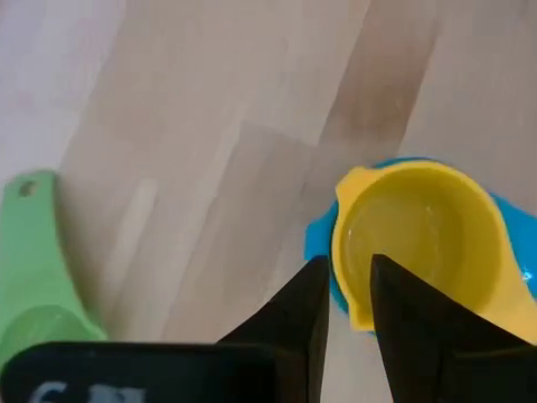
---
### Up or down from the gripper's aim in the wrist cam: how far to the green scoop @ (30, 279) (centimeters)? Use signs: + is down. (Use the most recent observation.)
4.5

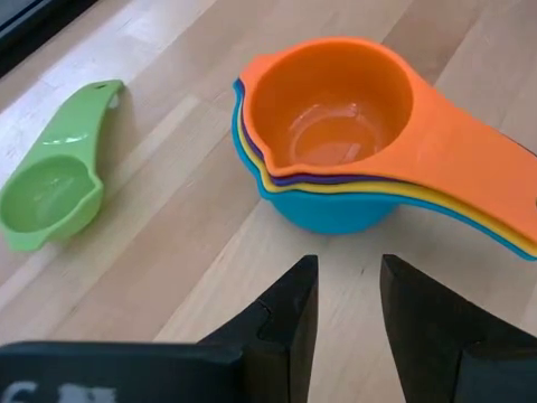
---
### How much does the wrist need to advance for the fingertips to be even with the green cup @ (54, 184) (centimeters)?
10.3

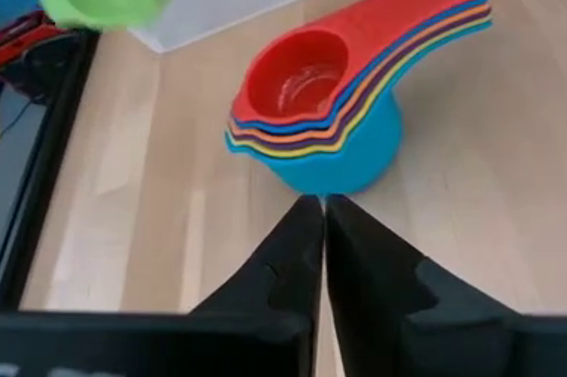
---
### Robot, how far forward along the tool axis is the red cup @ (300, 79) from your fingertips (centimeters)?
17.6

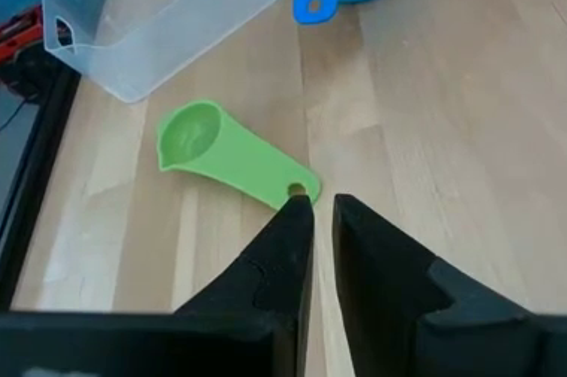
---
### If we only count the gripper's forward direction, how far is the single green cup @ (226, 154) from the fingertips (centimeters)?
17.8

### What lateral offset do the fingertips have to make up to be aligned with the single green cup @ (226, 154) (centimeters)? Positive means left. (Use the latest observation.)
4.1

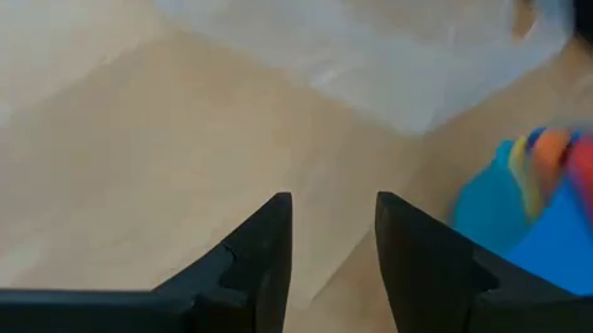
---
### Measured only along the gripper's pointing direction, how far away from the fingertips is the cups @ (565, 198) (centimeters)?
2.9

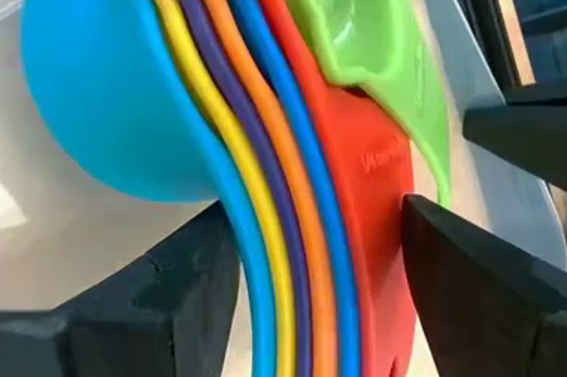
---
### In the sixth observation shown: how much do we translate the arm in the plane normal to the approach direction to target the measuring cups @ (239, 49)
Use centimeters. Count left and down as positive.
[1.6, -4.0]

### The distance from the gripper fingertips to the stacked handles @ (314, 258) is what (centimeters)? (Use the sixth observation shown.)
2.1

